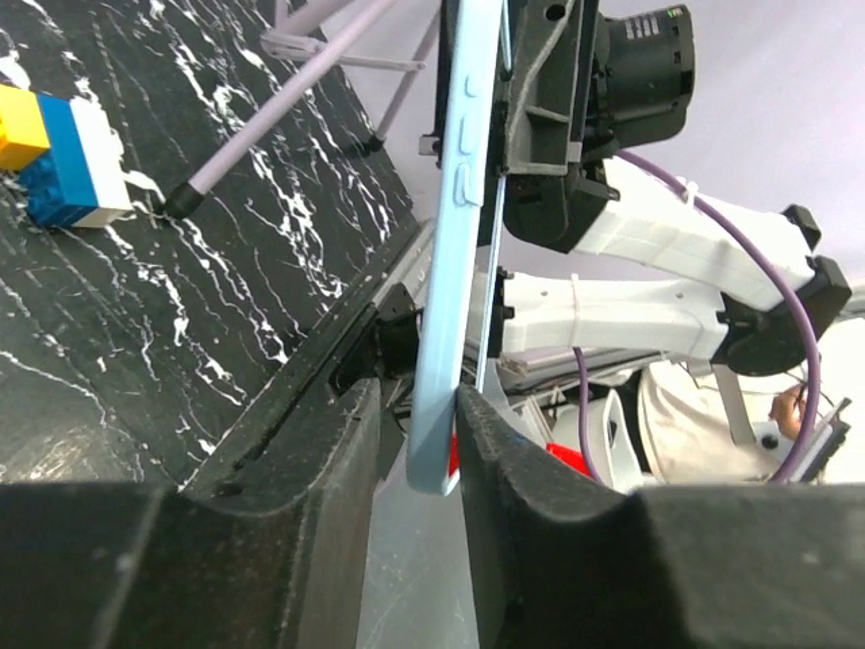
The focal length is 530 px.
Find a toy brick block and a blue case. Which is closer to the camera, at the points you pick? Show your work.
Toy brick block: at (22, 129), depth ≈ 27.4 cm
Blue case: at (479, 19), depth ≈ 14.4 cm
Compare the depths: 14.4 < 27.4
Closer: blue case
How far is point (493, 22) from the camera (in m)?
0.14
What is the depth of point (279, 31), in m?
0.47
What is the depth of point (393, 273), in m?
0.65
